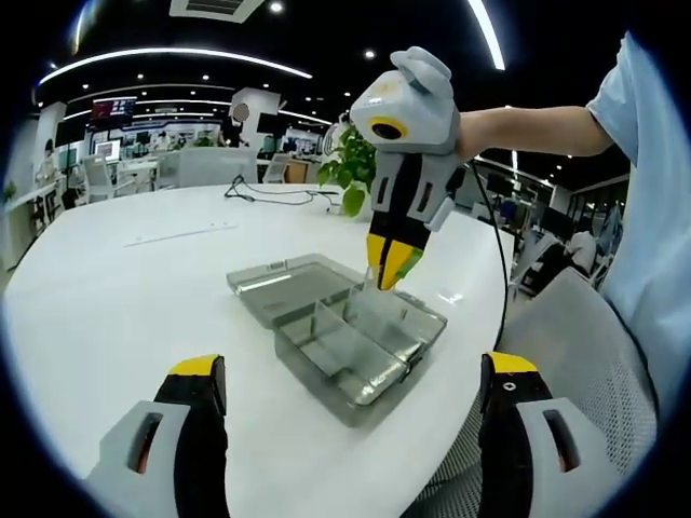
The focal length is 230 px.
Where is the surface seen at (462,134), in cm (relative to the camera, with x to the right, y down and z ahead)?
(9.8, -10.8, 16.1)

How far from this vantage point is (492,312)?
368 mm

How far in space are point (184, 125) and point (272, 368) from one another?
6.667m

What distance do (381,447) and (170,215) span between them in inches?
27.32

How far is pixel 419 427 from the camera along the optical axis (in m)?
0.157

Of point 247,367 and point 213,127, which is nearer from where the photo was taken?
point 247,367

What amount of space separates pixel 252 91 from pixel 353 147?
537.5 cm

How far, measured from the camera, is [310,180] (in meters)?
4.338

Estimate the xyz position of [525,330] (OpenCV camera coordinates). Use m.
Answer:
(0.267, 0.111, 0.261)

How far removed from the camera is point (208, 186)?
0.945 meters

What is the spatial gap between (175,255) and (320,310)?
0.306 meters

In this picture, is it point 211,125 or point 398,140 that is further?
point 211,125

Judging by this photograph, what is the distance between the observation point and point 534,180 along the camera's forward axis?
3902 millimetres

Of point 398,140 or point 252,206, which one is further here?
point 252,206

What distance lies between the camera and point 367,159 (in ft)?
2.188

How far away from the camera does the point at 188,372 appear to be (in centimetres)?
6.9

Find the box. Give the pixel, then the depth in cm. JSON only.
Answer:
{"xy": [323, 356], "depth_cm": 22.2}

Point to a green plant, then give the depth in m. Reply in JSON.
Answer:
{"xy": [350, 173], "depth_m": 0.672}

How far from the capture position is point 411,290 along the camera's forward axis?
0.391 metres
